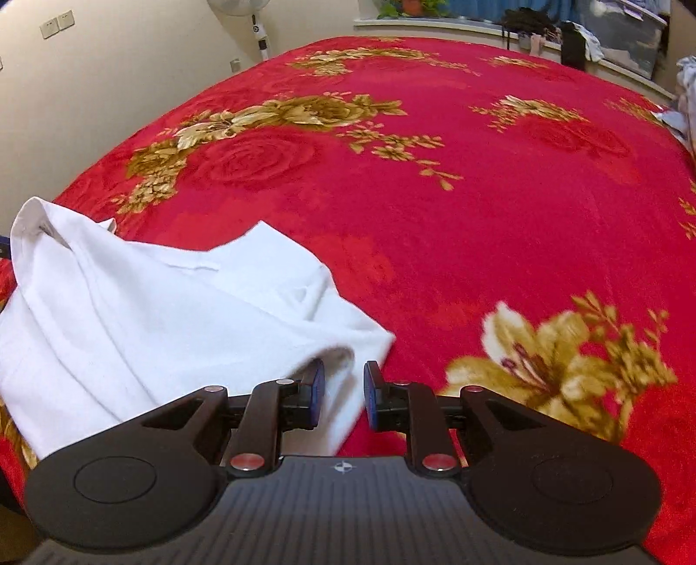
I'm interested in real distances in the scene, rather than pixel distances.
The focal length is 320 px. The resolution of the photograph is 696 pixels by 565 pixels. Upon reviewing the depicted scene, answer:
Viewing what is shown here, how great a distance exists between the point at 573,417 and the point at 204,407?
8.42 inches

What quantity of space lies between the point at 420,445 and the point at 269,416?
0.123 ft

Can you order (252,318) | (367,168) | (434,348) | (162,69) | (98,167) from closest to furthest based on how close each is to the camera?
(252,318) → (434,348) → (367,168) → (98,167) → (162,69)

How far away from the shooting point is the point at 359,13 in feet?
4.674

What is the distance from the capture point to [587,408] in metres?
0.165

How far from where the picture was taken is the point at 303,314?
214mm

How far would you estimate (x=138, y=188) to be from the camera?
1.363 ft

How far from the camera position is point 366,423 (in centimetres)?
16.9

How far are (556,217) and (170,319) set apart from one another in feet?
1.190

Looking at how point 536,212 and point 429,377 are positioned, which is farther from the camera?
point 536,212

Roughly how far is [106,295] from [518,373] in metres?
0.323

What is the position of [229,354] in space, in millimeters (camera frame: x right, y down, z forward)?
(-65, 36, 174)

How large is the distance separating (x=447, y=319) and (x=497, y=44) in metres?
1.908

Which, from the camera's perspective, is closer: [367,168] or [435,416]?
[435,416]

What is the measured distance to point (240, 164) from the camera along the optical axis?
403 millimetres

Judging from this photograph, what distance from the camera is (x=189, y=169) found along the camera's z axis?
421mm

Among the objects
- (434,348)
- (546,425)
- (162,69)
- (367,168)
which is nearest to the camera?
(546,425)

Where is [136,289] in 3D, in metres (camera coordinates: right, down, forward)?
(-0.155, -0.001, 0.209)

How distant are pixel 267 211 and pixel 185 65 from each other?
6.010 feet

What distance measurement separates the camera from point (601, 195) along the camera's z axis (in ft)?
1.013

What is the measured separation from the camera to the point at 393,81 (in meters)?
0.611

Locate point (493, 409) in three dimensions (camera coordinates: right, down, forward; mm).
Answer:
(42, 33, 80)

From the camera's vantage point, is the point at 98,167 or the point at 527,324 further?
the point at 98,167
